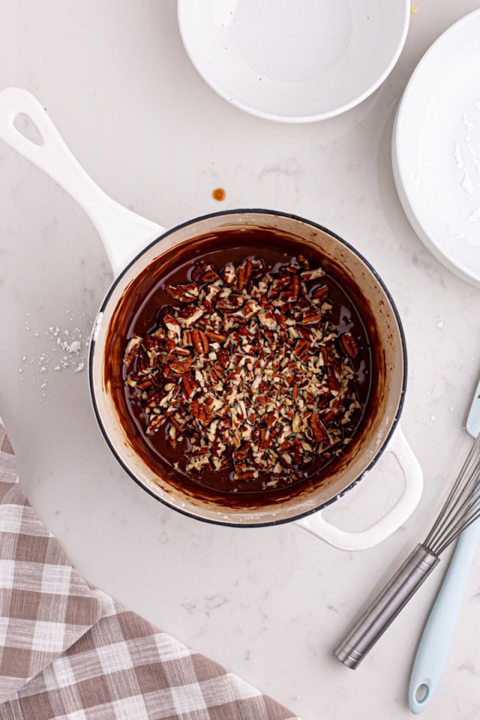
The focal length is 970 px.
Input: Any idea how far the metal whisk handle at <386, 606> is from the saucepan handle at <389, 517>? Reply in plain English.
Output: Best guess: 108 mm.
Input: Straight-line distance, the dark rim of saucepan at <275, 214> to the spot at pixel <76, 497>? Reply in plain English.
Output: Looks like 259 mm.
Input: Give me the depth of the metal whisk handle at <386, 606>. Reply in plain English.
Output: It's 699 mm away.
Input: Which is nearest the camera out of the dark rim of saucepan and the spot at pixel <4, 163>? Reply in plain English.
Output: That would be the dark rim of saucepan.
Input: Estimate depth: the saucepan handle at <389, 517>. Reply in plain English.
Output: Estimated at 623 mm.
